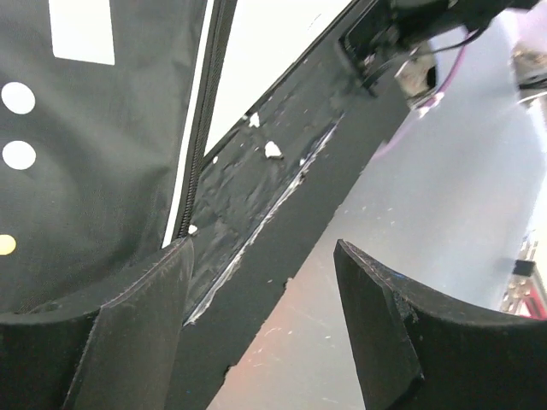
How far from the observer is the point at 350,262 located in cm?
12.4

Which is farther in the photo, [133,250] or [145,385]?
[133,250]

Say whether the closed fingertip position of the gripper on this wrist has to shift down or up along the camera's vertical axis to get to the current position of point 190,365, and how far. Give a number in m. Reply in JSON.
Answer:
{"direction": "down", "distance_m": 0.090}

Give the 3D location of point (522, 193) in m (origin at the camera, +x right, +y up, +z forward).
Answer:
(0.447, 0.026, 0.579)

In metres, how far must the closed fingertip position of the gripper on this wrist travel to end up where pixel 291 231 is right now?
0.132

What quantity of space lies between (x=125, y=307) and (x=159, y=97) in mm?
143

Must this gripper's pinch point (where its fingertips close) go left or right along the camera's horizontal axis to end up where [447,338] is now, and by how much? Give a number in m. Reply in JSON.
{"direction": "right", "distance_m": 0.034}

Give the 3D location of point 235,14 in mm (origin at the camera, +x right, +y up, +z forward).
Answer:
(-23, 143, 246)

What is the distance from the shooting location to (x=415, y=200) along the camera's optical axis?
386mm

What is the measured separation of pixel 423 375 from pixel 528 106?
27.91 inches

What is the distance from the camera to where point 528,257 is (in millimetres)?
596

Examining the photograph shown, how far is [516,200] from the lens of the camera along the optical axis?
1.849 ft

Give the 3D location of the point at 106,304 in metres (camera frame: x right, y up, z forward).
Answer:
(-0.038, -0.023, 0.079)

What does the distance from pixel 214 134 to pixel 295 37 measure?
11.7 cm

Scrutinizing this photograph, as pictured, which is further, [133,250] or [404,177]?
[404,177]

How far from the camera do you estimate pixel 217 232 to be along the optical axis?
9.51 inches

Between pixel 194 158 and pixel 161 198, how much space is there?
0.036 meters

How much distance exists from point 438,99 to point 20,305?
446mm

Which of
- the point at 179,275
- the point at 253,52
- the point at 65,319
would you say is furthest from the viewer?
the point at 253,52

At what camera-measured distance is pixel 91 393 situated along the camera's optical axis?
2.72 inches

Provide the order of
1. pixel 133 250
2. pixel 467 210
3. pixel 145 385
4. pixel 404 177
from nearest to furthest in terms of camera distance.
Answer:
pixel 145 385
pixel 133 250
pixel 404 177
pixel 467 210

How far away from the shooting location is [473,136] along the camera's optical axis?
467 millimetres

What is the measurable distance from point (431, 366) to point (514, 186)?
2.074ft

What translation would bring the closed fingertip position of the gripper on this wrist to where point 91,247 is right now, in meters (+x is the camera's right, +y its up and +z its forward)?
(-0.089, -0.002, 0.023)

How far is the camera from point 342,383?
0.319m

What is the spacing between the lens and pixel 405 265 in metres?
0.376

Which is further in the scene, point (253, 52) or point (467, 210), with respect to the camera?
point (467, 210)
